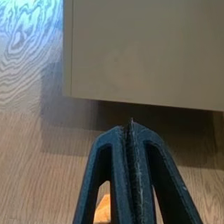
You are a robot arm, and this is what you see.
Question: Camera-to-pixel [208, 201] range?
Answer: 961 millimetres

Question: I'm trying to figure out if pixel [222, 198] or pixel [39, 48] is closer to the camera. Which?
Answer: Pixel [222, 198]

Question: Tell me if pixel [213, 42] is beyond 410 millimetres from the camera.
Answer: Yes

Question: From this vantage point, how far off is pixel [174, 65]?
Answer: 937 millimetres

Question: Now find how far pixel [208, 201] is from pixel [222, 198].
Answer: 32 millimetres

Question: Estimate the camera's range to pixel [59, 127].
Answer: 1085 millimetres

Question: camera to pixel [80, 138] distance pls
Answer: 1065 millimetres

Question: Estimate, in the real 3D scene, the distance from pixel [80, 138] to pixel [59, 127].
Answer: 60 millimetres

